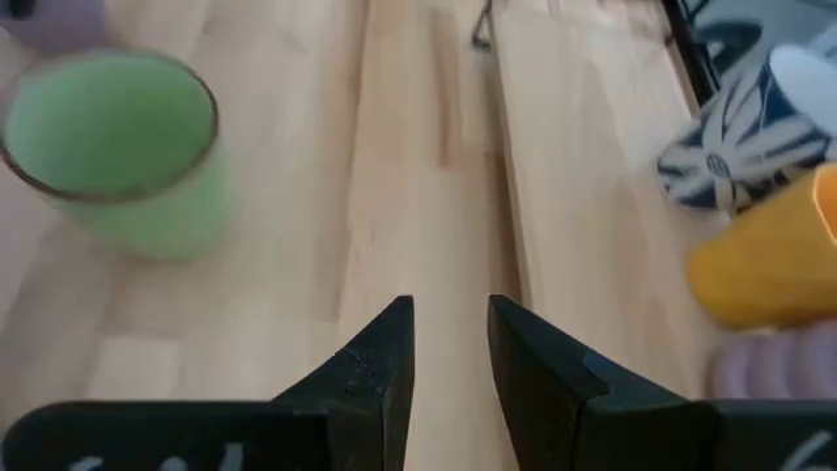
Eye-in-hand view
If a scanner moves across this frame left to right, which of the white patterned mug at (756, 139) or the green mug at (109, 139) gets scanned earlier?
the green mug
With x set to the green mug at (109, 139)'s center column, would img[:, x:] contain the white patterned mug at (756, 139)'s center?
yes
